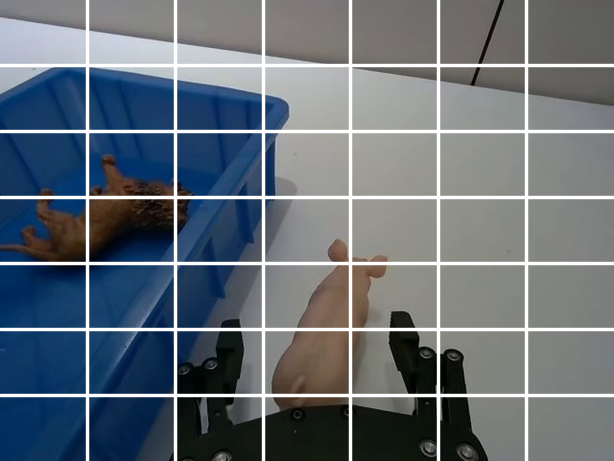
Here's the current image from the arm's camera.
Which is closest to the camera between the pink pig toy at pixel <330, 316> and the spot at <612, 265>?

the pink pig toy at pixel <330, 316>

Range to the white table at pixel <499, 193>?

roughly 13 inches

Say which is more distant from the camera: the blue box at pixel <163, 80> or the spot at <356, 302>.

the blue box at pixel <163, 80>

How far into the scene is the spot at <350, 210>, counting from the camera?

roughly 12 inches

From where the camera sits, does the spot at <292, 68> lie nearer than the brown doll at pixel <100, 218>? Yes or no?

no

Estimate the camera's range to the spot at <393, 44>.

roughly 18 inches

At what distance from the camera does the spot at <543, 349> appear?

roughly 9 inches

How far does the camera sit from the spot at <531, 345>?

roughly 9 inches

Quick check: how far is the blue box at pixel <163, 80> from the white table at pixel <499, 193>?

roughly 11 inches

